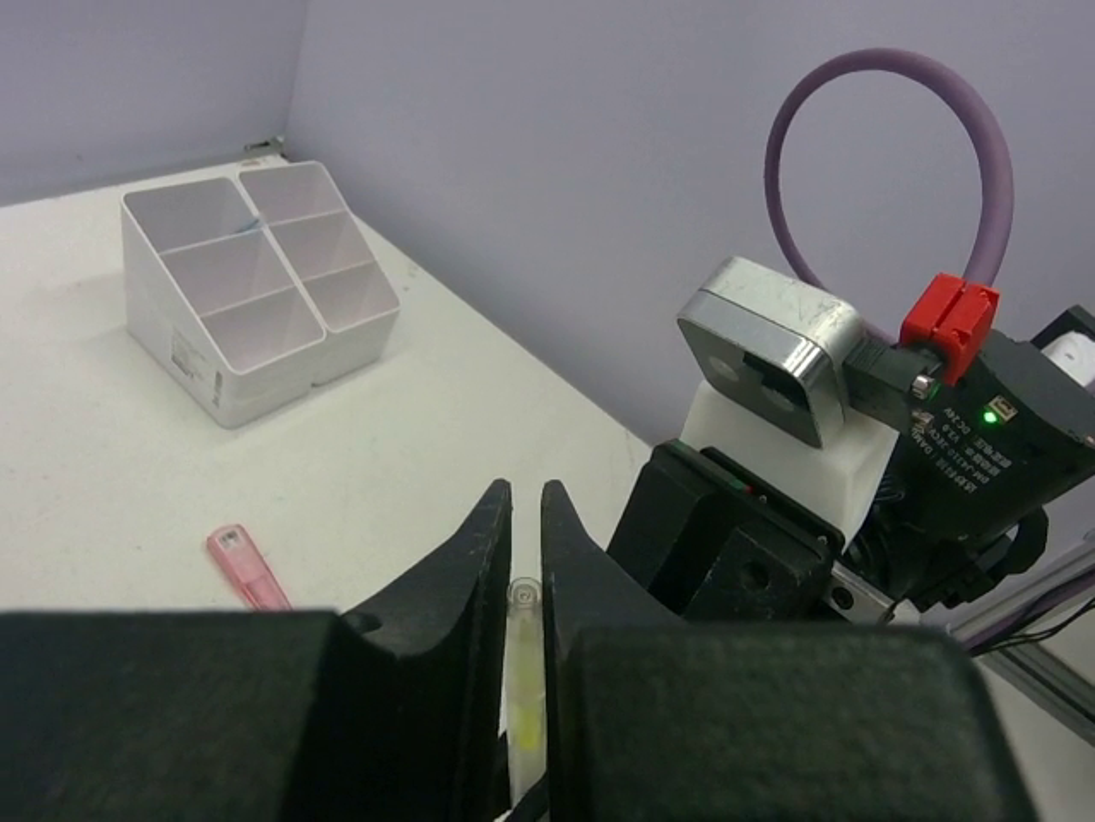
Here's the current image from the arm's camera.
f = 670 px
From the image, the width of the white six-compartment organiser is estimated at 21.7 cm.
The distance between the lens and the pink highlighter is 47.9 cm.
